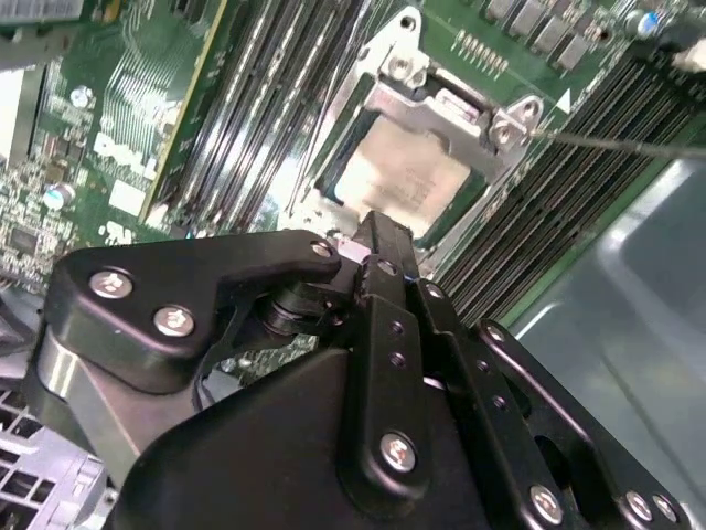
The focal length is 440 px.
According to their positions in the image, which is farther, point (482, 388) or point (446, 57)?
point (446, 57)

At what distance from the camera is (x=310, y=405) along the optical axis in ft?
0.25

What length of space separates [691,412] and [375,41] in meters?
0.16

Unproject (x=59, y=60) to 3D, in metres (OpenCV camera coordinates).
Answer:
(-0.109, -0.075, 0.161)

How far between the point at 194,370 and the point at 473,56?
0.14m

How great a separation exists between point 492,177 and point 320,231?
0.242ft

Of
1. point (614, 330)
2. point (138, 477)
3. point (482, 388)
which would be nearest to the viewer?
point (138, 477)

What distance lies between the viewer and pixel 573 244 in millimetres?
196

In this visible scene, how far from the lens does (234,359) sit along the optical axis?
0.24 m

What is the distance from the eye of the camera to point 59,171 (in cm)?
17.9

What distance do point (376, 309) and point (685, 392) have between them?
0.11 m

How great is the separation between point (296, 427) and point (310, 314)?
47 mm

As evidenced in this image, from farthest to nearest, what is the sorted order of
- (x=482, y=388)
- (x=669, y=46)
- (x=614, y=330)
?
(x=614, y=330) → (x=669, y=46) → (x=482, y=388)

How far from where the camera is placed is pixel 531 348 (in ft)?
0.67

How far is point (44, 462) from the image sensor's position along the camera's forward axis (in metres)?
0.22

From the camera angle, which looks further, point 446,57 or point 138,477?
point 446,57

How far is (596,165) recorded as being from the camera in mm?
176

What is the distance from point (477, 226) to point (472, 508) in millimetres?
138

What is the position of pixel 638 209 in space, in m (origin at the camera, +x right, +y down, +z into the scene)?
(0.123, -0.022, 0.185)

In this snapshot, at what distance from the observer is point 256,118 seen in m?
0.17

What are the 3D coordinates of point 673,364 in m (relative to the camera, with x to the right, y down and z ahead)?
(0.106, 0.034, 0.142)

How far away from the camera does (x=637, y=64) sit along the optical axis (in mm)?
156
